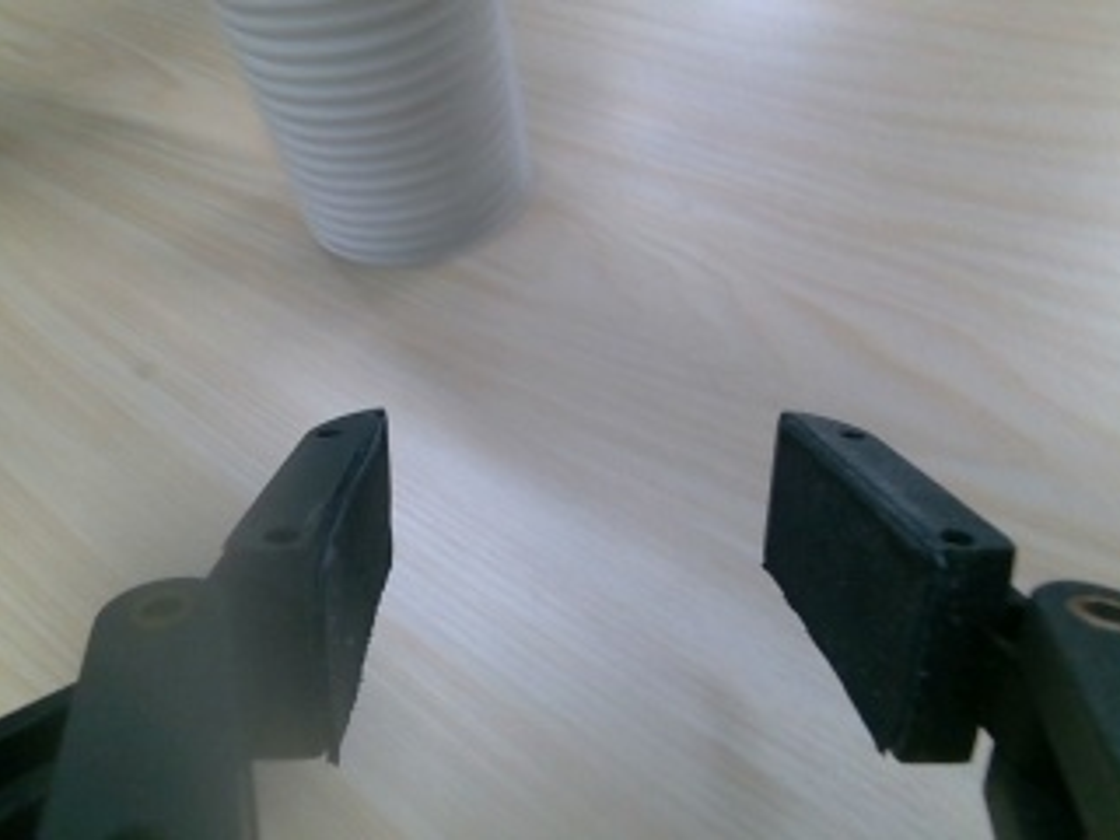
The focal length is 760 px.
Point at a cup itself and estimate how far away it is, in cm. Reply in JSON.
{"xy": [376, 75], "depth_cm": 17.6}
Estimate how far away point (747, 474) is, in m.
0.17
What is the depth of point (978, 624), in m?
0.07
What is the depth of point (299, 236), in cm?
23.8
